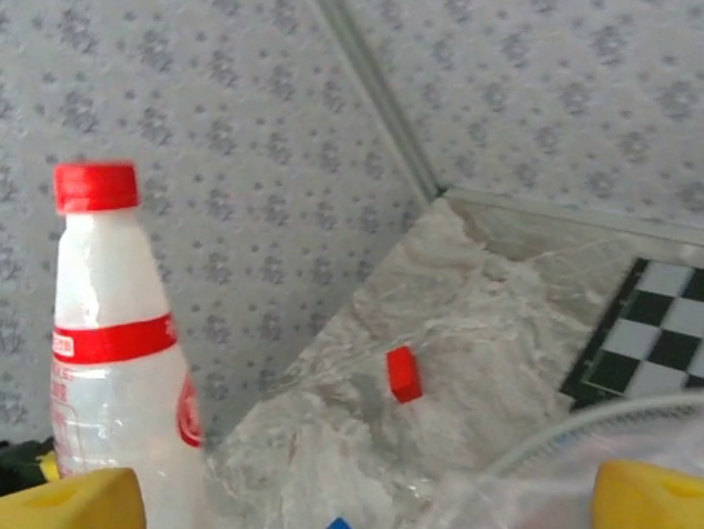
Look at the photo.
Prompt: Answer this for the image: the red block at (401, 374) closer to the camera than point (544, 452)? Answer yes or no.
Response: no

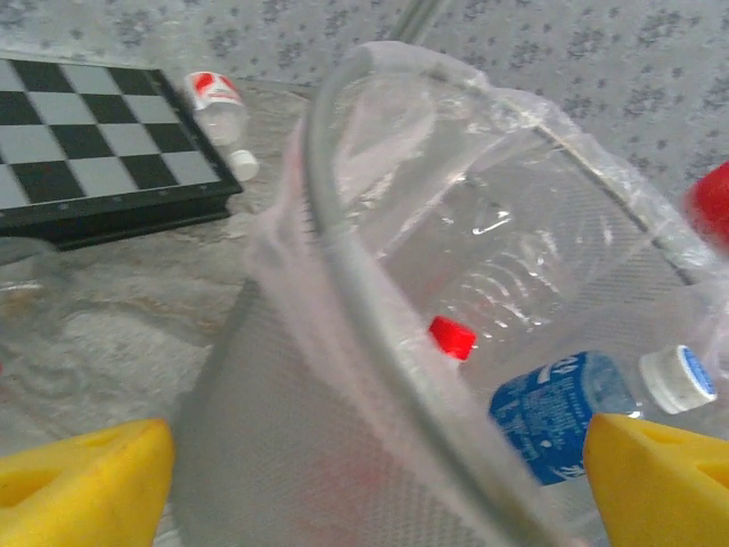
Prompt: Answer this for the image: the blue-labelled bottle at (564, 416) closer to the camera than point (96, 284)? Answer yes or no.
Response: yes

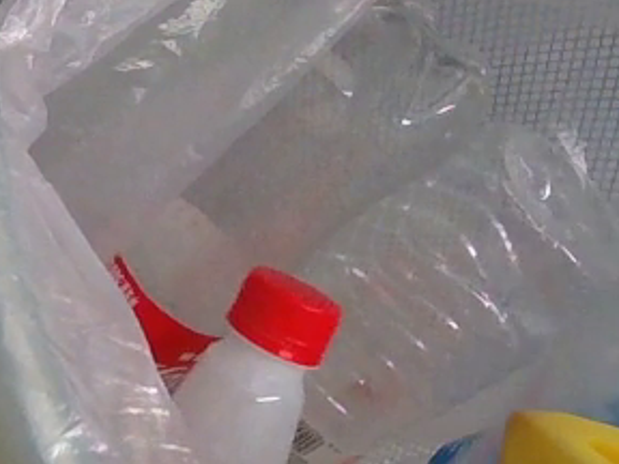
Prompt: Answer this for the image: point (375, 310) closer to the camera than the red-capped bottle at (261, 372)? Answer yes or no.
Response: no

